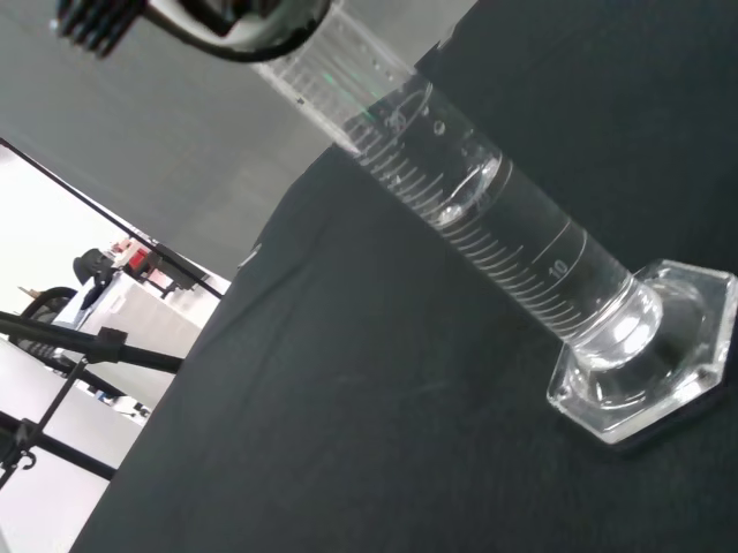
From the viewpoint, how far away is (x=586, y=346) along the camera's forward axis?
196mm

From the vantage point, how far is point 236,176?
1675mm

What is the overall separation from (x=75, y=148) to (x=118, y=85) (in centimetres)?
21.2

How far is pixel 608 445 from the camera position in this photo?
197mm

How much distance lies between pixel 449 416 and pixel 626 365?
0.090 metres

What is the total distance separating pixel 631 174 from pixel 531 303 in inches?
4.89

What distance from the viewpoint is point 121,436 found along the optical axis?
6.753ft

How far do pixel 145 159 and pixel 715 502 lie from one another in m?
1.642

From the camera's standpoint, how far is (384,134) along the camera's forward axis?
0.549ft

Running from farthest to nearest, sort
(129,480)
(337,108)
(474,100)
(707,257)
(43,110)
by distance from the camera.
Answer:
(43,110) > (129,480) > (474,100) > (707,257) > (337,108)

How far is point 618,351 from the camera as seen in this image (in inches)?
7.72

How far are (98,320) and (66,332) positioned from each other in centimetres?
167.9

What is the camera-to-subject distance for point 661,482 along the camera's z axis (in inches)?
6.93

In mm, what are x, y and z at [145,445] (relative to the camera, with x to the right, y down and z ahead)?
(-206, 153, 645)

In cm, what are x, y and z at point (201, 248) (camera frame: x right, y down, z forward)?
(-44.8, -7.7, 184.6)

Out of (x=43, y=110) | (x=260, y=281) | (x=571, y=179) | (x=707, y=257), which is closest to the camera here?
(x=707, y=257)

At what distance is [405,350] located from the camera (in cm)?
33.9

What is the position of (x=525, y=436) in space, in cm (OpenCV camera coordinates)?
(4.9, 5.1, 22.8)

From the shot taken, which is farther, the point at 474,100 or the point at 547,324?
the point at 474,100

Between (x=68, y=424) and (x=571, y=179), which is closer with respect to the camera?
(x=571, y=179)

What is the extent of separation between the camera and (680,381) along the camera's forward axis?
0.615 ft

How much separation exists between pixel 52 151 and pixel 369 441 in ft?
5.182

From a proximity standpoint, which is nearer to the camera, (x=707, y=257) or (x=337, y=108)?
(x=337, y=108)
